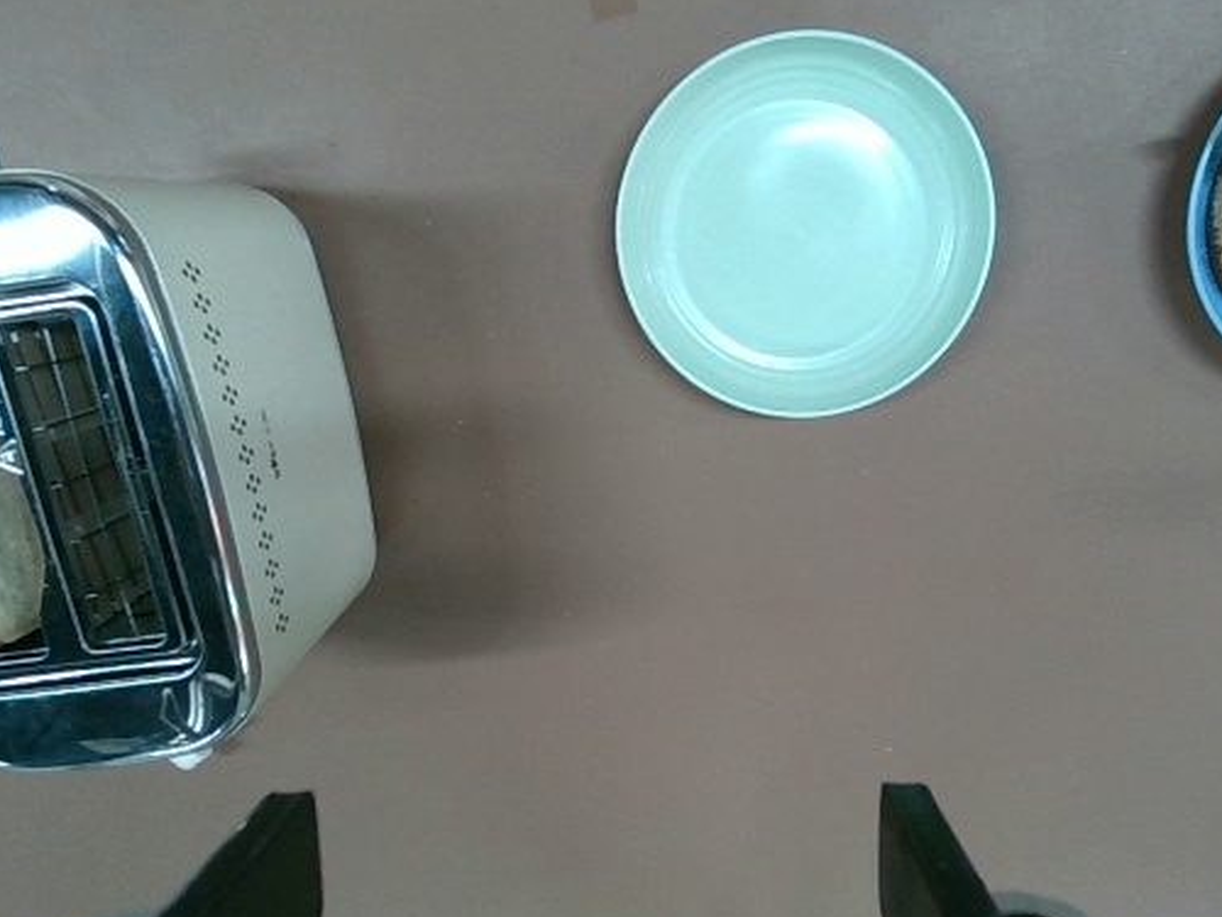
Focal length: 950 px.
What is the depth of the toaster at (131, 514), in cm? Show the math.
Physical span: about 24.2 cm
Edges: (80, 179), (168, 756)
Span in the image = sqrt((168 - 80)^2 + (756 - 179)^2) = 584 px
Depth = focal length * physical span / span in the image = 950 * 24.2 / 584 = 39.4 cm
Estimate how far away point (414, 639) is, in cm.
58.7
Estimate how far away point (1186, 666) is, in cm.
57.5
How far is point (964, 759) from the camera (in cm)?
59.5
